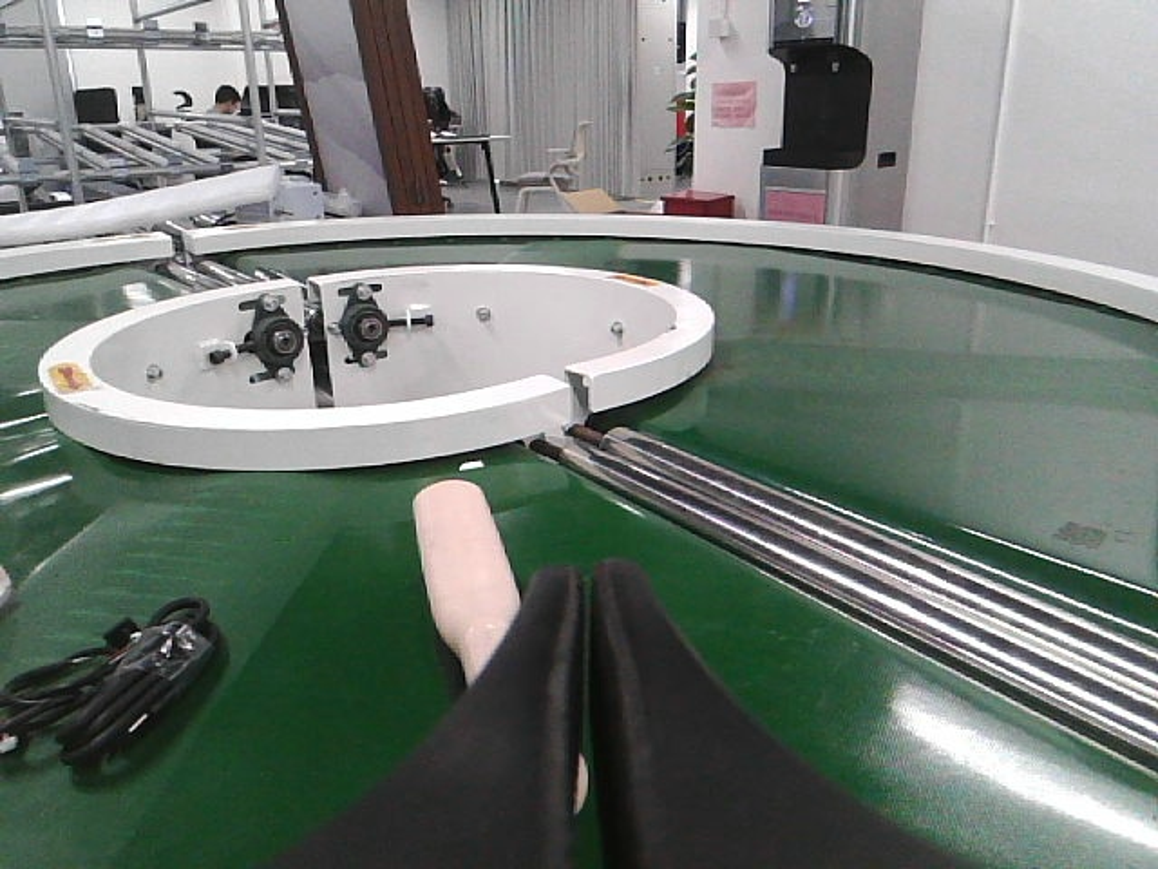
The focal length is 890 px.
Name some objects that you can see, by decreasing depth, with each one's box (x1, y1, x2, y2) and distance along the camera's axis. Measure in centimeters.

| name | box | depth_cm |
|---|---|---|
| black metal valve | [337, 284, 391, 368] | 112.3 |
| black metal valve | [237, 293, 304, 384] | 104.8 |
| metal rod | [539, 445, 1158, 766] | 38.0 |
| pink cylindrical stick | [413, 480, 588, 811] | 38.0 |
| black cable bundle | [0, 597, 221, 766] | 37.7 |

